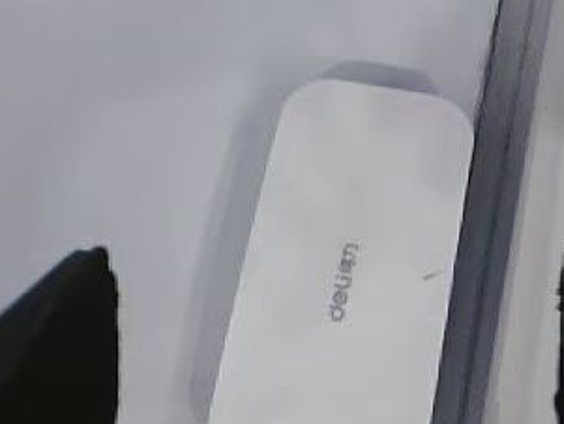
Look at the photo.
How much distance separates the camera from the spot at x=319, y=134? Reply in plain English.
The camera sees the spot at x=319, y=134 at a depth of 0.284 meters.

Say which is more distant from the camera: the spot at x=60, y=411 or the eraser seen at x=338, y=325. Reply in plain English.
Between the spot at x=60, y=411 and the eraser seen at x=338, y=325, the greater distance from the camera belongs to the eraser seen at x=338, y=325.

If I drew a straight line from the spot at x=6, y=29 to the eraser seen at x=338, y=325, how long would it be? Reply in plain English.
Straight-line distance, the spot at x=6, y=29 to the eraser seen at x=338, y=325: 0.171 meters.

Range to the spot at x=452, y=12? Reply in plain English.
The spot at x=452, y=12 sits 0.319 meters from the camera.

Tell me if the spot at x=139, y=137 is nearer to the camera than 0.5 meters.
yes

